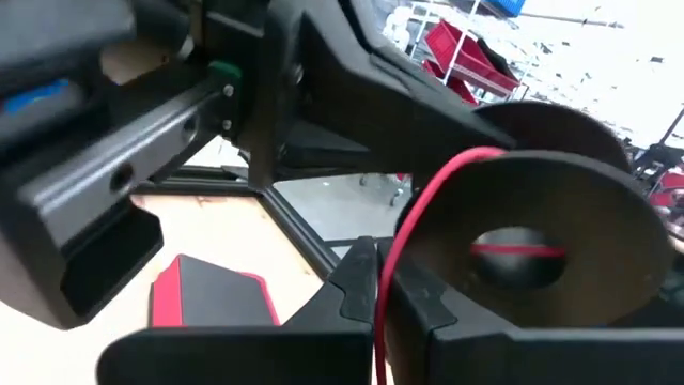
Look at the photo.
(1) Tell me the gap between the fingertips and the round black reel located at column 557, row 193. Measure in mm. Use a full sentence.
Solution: Right now, the round black reel located at column 557, row 193 is 52 mm from the gripper tips.
